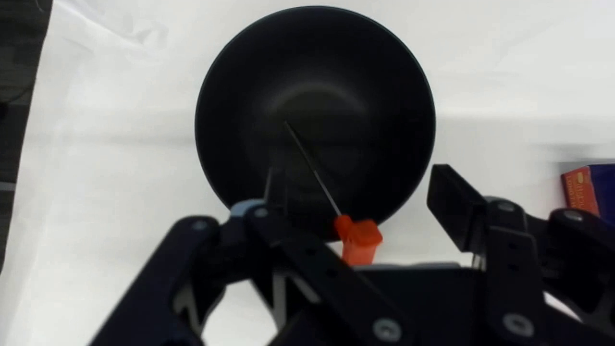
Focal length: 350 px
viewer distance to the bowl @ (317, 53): 32 cm
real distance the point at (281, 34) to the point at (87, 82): 22 cm
